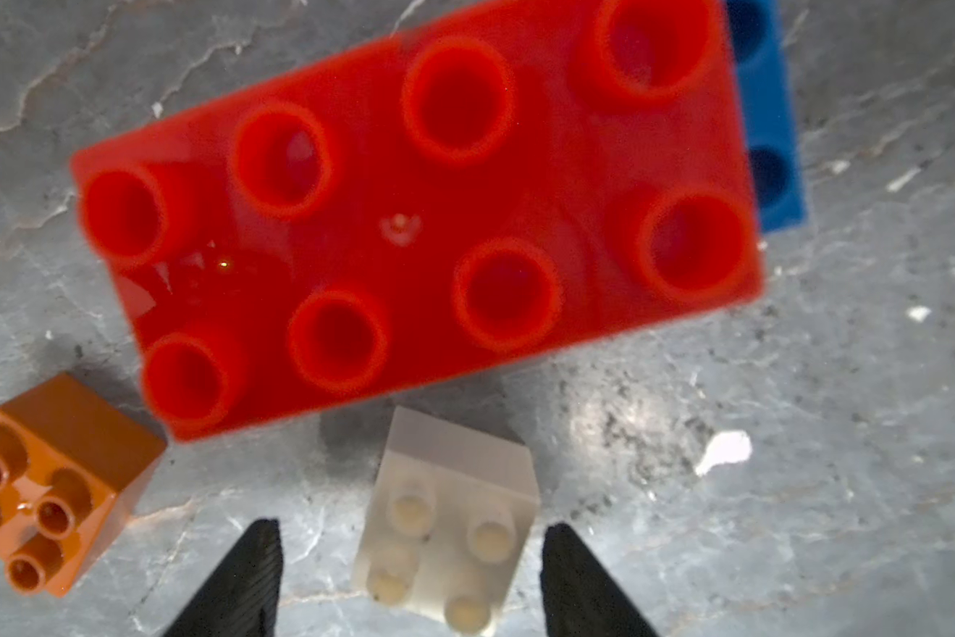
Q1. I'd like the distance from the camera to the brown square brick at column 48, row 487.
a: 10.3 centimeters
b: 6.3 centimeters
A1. a

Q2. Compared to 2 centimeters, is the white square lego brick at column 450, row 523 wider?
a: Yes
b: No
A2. a

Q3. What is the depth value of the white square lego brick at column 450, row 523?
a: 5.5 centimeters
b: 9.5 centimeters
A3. b

